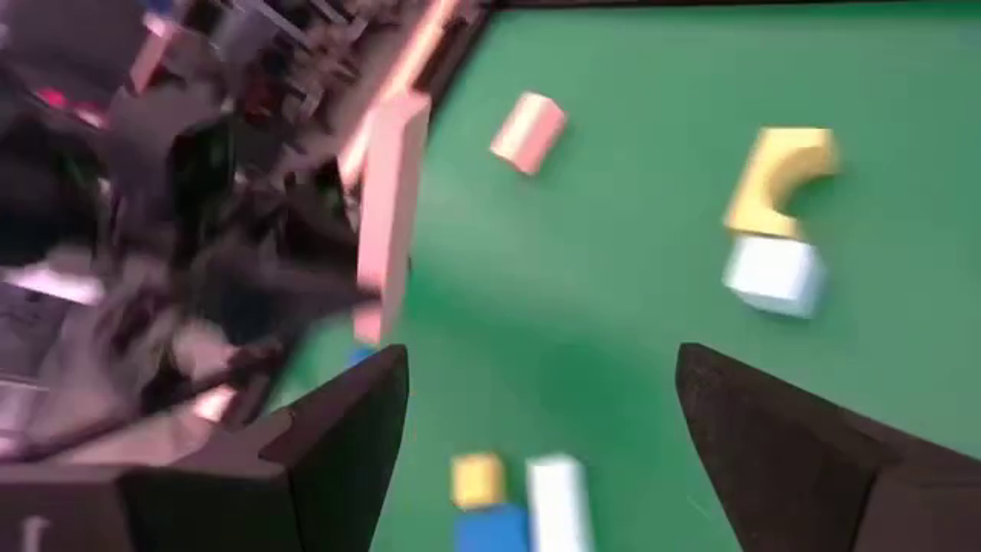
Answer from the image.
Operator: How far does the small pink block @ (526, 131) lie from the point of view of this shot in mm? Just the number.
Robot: 416
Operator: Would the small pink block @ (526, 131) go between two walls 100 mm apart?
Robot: yes
